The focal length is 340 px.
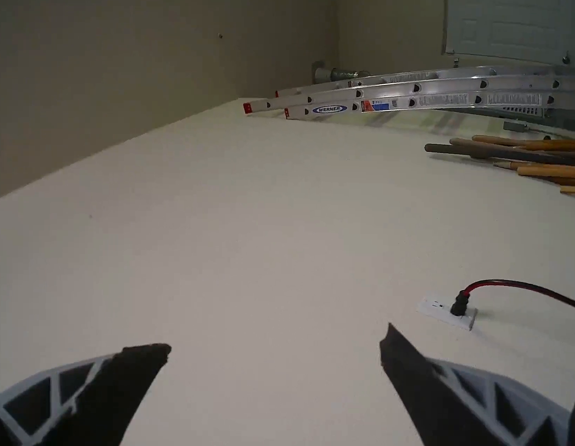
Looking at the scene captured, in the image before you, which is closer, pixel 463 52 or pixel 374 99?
pixel 374 99

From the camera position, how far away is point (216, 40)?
8.107ft

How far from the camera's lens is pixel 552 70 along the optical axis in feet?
4.428

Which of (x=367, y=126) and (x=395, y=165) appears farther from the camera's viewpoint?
(x=367, y=126)

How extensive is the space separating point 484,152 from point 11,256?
1802 millimetres

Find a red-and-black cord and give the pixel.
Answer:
[456,309]

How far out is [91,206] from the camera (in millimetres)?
1312

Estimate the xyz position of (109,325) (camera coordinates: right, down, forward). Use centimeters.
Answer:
(-41.5, 23.2, 73.6)

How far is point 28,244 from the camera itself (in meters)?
1.095

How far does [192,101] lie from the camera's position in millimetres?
2431

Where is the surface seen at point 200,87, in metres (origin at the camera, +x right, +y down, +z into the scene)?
(-0.621, -0.991, 2.468)

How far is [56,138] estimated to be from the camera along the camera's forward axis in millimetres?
1694

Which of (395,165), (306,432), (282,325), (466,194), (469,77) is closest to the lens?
(306,432)

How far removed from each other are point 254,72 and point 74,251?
235.8 cm

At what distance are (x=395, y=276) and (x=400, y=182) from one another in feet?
1.769

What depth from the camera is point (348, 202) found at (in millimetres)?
1148

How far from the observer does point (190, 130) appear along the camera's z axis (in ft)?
6.956

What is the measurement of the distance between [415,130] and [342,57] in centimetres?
270.6
